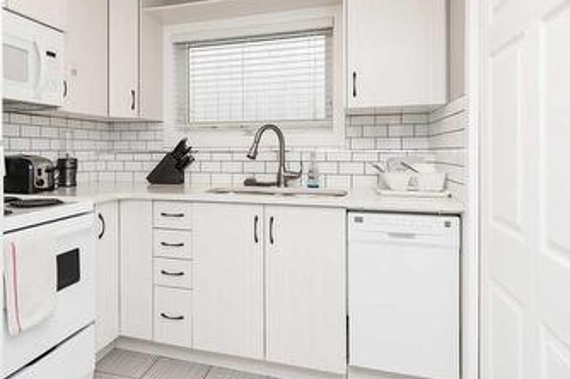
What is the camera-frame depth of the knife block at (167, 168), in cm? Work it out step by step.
Edges: (147, 182), (192, 155)
Physical span across the view: about 35.9 cm
Span in the image = sqrt((192 - 147)^2 + (182 - 155)^2) = 52 px
Focal length: about 390 px
Depth = focal length * physical span / span in the image = 390 * 35.9 / 52 = 269.2 cm
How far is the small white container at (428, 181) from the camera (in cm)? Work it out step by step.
Edges: (415, 181), (446, 181)
Physical span across the view: about 15.0 cm
Span in the image = 446 - 415 = 31 px
Depth = focal length * physical span / span in the image = 390 * 15.0 / 31 = 188.7 cm
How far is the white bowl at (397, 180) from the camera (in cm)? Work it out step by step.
Edges: (379, 180), (410, 181)
Physical span across the view: about 16.3 cm
Span in the image = sqrt((410 - 379)^2 + (181 - 180)^2) = 31 px
Depth = focal length * physical span / span in the image = 390 * 16.3 / 31 = 205.1 cm
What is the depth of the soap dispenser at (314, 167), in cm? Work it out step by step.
Edges: (313, 150), (312, 188)
Physical span across the view: about 23.3 cm
Span in the image = sqrt((313 - 312)^2 + (188 - 150)^2) = 38 px
Depth = focal length * physical span / span in the image = 390 * 23.3 / 38 = 239.1 cm
